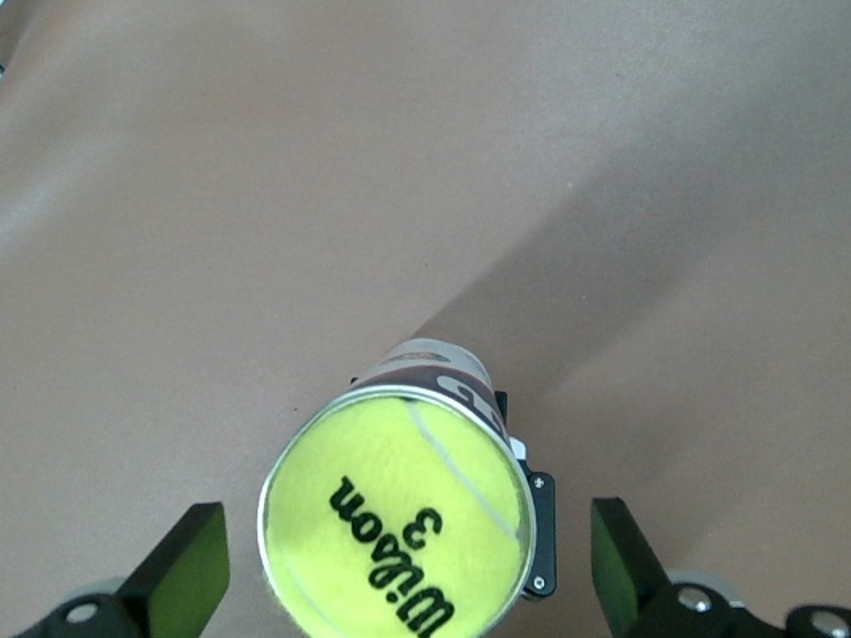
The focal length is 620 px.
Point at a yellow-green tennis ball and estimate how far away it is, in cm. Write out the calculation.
Location: (395, 534)
Opposite edges: (260, 517), (531, 545)
Span in the image = sqrt((531 - 260)**2 + (545 - 517)**2) = 272 px
True span ~ 7.1 cm
Depth = focal length * true span / span in the image = 620 * 7.1 / 272 = 16.2 cm
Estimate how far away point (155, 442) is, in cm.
39.1
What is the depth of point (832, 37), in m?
0.355
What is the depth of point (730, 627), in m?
0.098
